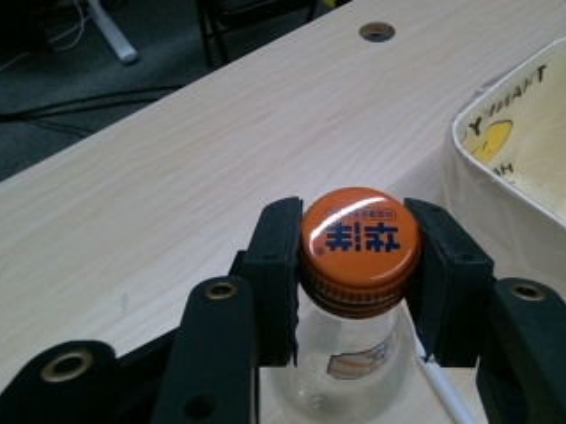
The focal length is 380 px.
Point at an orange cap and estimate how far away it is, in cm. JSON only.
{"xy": [359, 230], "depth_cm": 9.0}
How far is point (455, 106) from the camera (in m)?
0.439
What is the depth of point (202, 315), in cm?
6.4
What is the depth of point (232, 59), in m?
1.504
